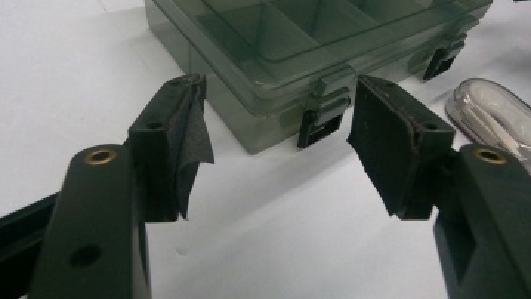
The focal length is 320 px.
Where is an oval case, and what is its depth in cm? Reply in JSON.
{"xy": [505, 120], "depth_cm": 18.7}
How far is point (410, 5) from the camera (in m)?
0.212
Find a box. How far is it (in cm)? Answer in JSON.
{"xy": [303, 11], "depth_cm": 18.6}
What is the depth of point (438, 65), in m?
0.219
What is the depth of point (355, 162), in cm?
17.1
